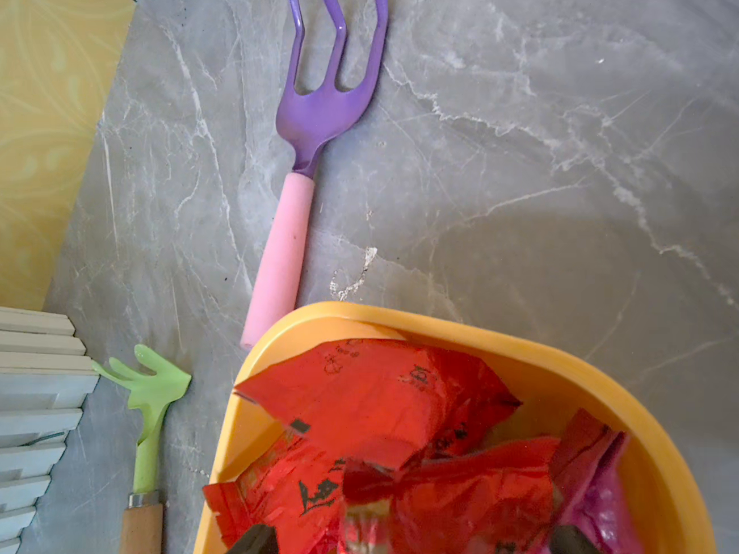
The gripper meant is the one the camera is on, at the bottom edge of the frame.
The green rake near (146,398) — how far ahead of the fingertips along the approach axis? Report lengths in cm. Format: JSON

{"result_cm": 17.2}

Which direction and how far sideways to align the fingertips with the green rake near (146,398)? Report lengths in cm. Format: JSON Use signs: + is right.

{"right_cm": -19.8}

